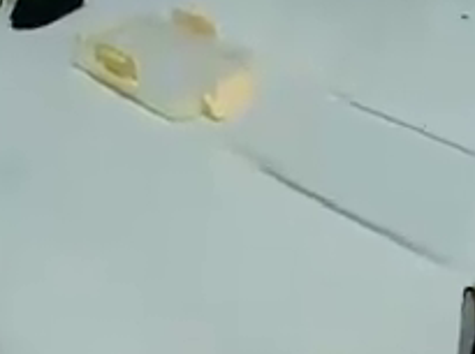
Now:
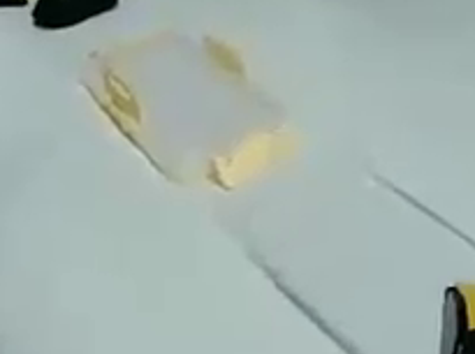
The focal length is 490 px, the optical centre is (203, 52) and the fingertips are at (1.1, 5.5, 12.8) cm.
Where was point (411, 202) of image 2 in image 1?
[375, 112]
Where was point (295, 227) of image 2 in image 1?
[283, 138]
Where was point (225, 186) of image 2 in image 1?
[216, 117]
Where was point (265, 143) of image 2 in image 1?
[244, 78]
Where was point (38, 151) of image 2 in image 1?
[46, 116]
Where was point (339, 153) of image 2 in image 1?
[306, 84]
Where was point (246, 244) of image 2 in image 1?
[247, 156]
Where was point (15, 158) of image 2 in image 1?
[25, 125]
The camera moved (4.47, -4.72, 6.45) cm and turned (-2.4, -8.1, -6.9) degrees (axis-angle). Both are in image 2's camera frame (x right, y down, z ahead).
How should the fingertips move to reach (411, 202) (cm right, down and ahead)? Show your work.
Match in image 1: (375, 112)
Lens distortion: too large to triangulate
Depth ~ 28.8 cm
Right of the camera ~ 13.5 cm
Down from the camera ~ 9.8 cm
Offset = (right, down, depth) - fingertips = (13.5, 9.8, 28.8) - (1.1, 5.5, 12.8) = (12.4, 4.3, 16.0) cm
Between the fingers? no
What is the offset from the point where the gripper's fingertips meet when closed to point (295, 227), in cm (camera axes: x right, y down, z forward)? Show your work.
Match in image 1: (283, 138)
Lens distortion: too large to triangulate
Depth ~ 27.7 cm
Right of the camera ~ 5.5 cm
Down from the camera ~ 10.6 cm
Offset = (right, down, depth) - fingertips = (5.5, 10.6, 27.7) - (1.1, 5.5, 12.8) = (4.4, 5.1, 14.9) cm
Between the fingers? no
